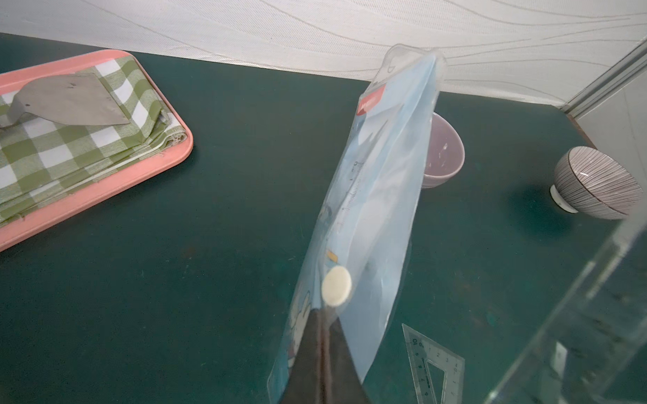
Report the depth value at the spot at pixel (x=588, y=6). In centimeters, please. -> Estimated at 37.7 centimeters.
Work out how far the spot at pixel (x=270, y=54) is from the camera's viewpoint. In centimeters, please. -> That's 39.0 centimeters.
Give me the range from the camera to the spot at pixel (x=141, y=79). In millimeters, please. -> The depth is 288 millimeters.
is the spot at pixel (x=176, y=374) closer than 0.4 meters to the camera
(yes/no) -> Yes
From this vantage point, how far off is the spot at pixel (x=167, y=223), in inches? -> It's 9.8 inches away.
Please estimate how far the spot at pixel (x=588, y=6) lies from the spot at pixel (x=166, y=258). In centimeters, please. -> Estimated: 70.0 centimeters.
